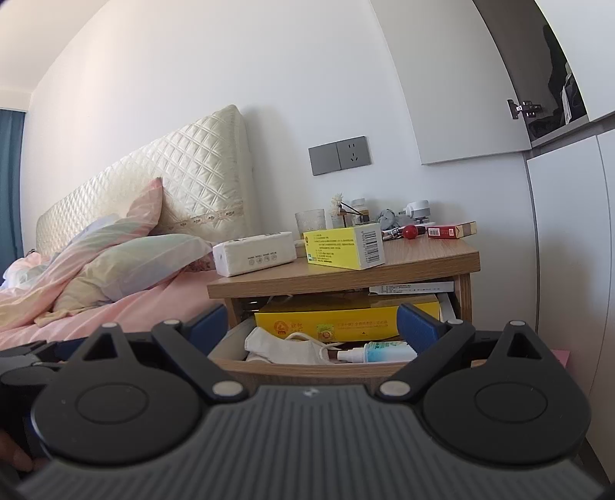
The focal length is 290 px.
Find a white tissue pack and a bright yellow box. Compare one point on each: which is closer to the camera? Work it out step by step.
White tissue pack: pixel (250, 254), depth ~ 48.1 cm
Bright yellow box: pixel (355, 247), depth ~ 33.4 cm
Compare the depths: 33.4 < 48.1
Closer to the camera: bright yellow box
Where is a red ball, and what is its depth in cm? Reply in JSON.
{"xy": [411, 231], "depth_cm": 54.7}
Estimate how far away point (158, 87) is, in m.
0.966
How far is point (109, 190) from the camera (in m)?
0.937
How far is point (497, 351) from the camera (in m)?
0.065
